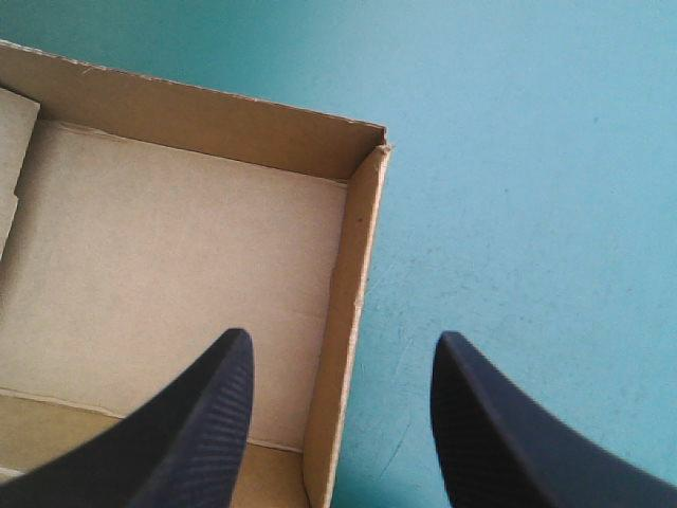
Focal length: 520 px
(1) How far left or right should I steer the arm to line up with the box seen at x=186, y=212?
Solution: 10.4 cm left
(2) please estimate depth for the box
Solution: 35.6 cm
